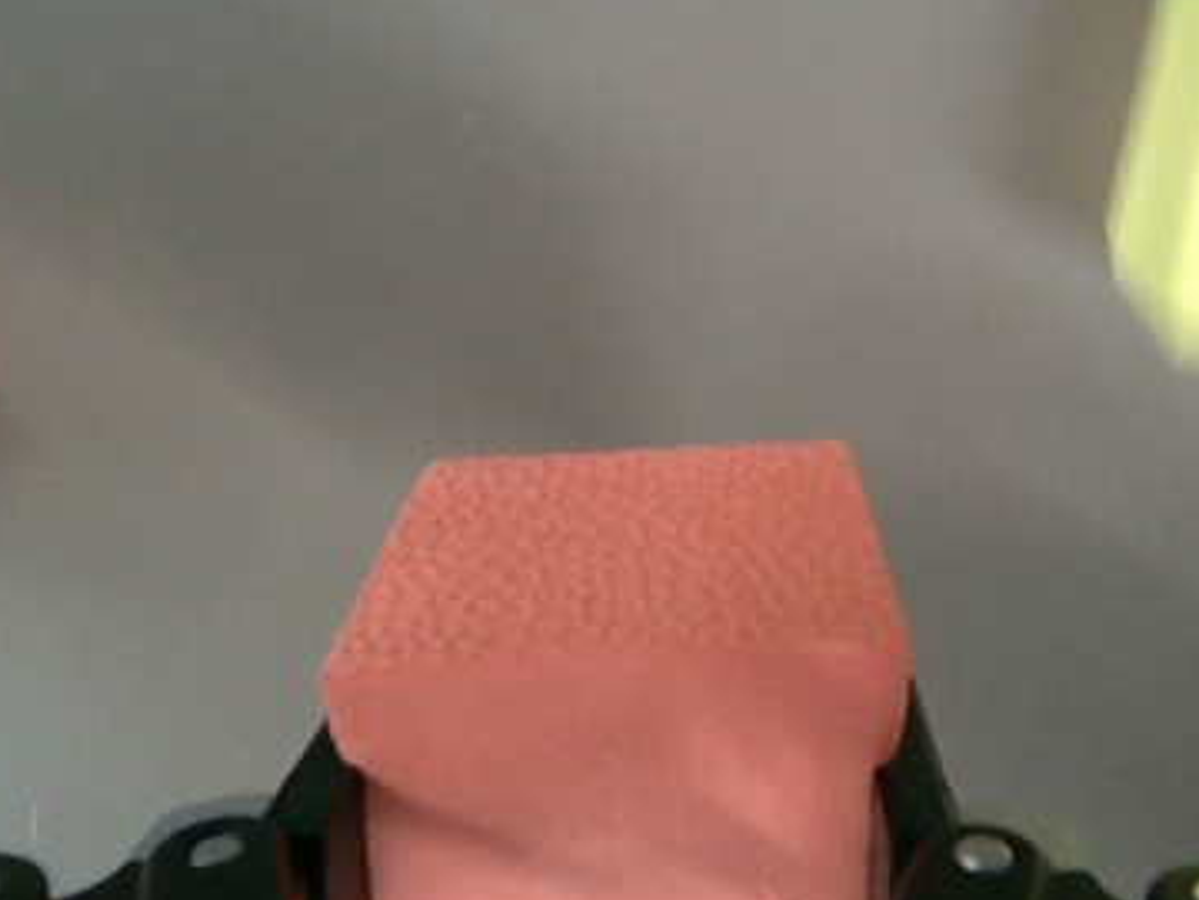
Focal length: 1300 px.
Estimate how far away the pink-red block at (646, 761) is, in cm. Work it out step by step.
Real span ≈ 5.5 cm
Edges: (351, 761), (884, 761)
Span in pixels = 884 − 351 = 533 px
Distance from the camera = focal length × real span ÷ span in pixels = 1300 × 5.5 ÷ 533 = 13.4 cm
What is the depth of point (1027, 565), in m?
0.29
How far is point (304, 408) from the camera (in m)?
0.30
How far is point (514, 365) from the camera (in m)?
0.29
